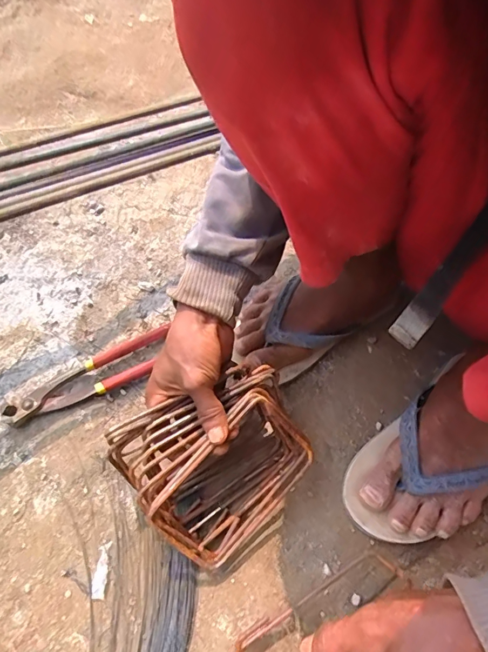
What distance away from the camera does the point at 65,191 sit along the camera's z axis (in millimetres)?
394

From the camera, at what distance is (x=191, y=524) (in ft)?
1.363

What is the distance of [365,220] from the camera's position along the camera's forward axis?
12.02 inches

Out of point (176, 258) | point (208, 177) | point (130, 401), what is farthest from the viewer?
point (208, 177)

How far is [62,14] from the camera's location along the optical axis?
887 mm

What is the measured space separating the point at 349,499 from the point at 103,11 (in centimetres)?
104.2

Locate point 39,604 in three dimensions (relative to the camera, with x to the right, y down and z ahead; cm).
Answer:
(-18.8, 25.5, 39.2)

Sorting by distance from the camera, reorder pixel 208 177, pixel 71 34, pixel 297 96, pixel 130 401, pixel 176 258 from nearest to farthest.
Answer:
pixel 297 96 < pixel 130 401 < pixel 176 258 < pixel 208 177 < pixel 71 34

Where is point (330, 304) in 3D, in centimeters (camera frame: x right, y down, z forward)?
(10.1, -2.5, 49.9)

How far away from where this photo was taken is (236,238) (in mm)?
395

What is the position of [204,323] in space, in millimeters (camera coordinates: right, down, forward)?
(-36, -3, 387)

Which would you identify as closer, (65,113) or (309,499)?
(309,499)

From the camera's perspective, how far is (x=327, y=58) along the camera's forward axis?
0.168m

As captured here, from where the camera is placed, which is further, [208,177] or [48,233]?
[208,177]

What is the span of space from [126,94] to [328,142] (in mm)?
681

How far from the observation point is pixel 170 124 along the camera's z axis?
0.479 meters

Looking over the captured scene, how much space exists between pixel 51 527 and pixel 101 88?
69.9cm

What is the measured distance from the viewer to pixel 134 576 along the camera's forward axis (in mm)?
403

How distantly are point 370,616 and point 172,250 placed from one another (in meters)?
0.471

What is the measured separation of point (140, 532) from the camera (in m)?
0.421

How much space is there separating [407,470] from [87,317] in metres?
0.413

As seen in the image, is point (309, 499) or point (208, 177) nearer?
point (309, 499)

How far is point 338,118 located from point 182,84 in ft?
2.377
